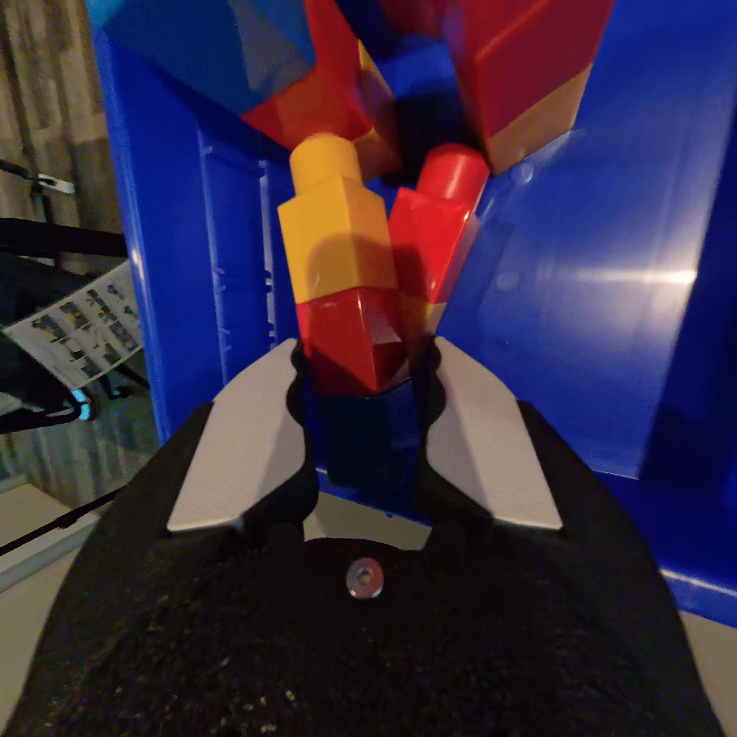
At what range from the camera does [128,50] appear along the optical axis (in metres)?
0.085

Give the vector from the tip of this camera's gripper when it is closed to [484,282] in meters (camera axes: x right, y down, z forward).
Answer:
(0.056, -0.032, 0.005)

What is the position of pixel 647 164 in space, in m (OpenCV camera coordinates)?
(0.106, -0.077, 0.117)

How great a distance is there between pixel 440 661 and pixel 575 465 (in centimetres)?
5.4

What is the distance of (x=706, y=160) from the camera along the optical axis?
111 mm

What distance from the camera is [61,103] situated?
4.725 ft

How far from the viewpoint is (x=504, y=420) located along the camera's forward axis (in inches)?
3.41

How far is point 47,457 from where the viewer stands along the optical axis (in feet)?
8.021

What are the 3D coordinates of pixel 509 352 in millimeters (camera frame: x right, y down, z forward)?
(69, -8, 152)

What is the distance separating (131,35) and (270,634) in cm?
11.7

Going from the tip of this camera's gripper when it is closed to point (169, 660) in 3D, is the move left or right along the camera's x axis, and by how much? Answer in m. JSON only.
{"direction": "left", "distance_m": 0.026}

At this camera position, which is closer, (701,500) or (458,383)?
(458,383)

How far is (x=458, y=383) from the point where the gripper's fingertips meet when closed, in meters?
0.054

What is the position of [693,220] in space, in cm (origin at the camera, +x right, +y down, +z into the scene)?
(12.1, -5.5, 11.5)

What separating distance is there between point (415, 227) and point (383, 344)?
0.051 m

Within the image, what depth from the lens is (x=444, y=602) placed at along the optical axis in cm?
4.7

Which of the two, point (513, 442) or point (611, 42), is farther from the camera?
point (611, 42)

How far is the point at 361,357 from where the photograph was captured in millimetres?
112

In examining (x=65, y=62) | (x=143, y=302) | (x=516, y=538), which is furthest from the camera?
(x=65, y=62)

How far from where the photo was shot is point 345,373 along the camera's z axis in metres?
0.116

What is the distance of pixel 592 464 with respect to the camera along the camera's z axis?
147mm

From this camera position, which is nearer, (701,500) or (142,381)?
(701,500)

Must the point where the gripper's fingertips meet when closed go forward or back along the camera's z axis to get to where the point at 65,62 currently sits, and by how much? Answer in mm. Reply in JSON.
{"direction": "forward", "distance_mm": 1224}

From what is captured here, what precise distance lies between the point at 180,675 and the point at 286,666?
14 millimetres

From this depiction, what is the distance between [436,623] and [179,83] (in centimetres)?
15.3

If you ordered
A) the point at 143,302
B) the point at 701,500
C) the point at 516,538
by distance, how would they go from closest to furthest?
the point at 516,538, the point at 143,302, the point at 701,500
